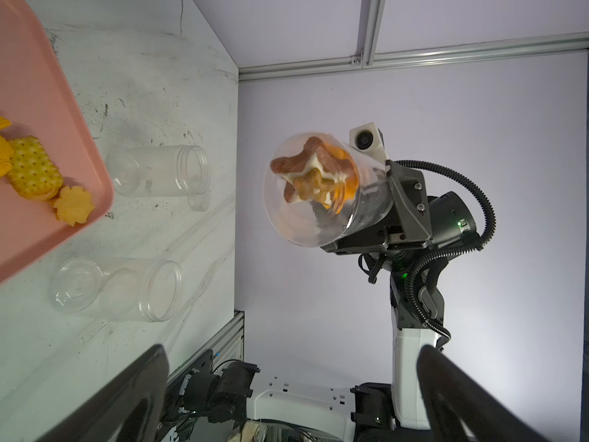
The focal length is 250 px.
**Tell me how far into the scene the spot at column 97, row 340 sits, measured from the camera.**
33.0 centimeters

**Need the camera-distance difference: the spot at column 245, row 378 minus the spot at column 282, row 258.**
-31.0 centimeters

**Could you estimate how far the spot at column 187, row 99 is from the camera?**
51.1 centimeters

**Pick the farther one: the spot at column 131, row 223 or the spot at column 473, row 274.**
the spot at column 473, row 274

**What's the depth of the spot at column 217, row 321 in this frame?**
65.3 centimeters

